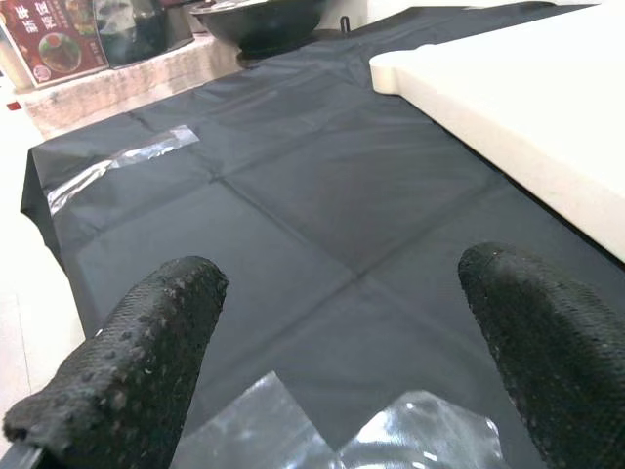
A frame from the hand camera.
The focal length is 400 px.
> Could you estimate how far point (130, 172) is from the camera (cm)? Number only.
41.2
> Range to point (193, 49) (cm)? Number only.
105.7
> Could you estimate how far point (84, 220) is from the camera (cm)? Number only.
34.4
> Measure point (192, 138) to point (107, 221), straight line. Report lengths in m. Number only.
0.163
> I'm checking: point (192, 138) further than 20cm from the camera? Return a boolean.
true
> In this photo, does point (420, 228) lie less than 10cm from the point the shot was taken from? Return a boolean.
false
